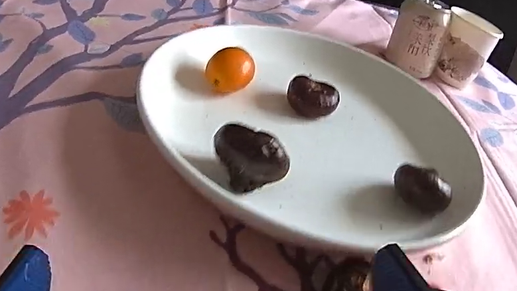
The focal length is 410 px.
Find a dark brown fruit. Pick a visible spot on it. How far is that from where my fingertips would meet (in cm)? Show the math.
Where the fingertips would meet: pixel (208, 244), depth ≈ 13.1 cm
Dark brown fruit: pixel (253, 158), depth ≈ 21.5 cm
Forward = object depth - fingertip depth = 21.5 - 13.1 = 8.4 cm
Right of the fingertips ≈ 2.4 cm
Down from the fingertips ≈ -2.4 cm
Distance = √(forward² + right² + down²) = √(8.4² + 2.4² + (-2.4)²) = 9.1 cm
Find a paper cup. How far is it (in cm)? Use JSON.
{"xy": [471, 41], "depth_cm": 39.1}
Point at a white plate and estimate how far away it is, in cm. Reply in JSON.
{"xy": [338, 200], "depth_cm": 24.0}
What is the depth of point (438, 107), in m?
0.314
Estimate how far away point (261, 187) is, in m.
0.235
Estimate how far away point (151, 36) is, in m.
0.393
